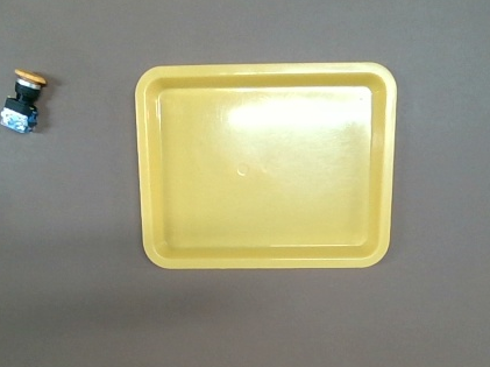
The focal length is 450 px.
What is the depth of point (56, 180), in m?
0.632
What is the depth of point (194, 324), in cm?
66.3
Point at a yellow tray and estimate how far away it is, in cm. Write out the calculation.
Location: (265, 164)
Edges: (138, 167), (392, 164)
Span in the image = sqrt((392 - 138)^2 + (167 - 164)^2) = 254 px
Actual span: about 33.4 cm
Distance = focal length * actual span / span in the image = 450 * 33.4 / 254 = 59.2 cm
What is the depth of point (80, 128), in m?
0.617
